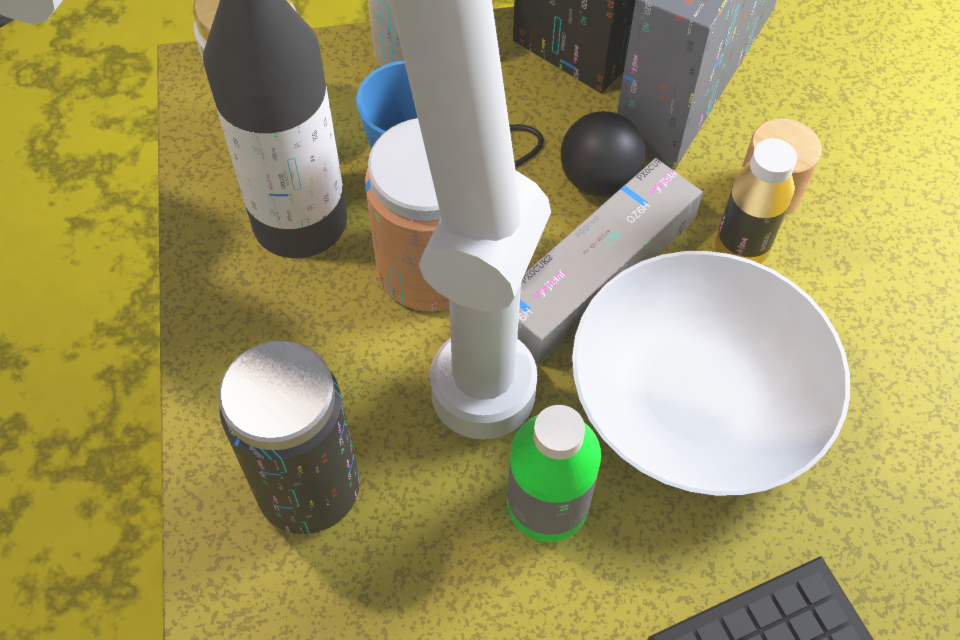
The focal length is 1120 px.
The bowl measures 7.6 inches across.
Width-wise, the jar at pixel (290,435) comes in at 2.6 inches.
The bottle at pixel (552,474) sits 26.8 inches from the camera.
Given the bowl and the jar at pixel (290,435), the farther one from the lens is the bowl.
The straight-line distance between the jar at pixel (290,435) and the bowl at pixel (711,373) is 13.2 inches.
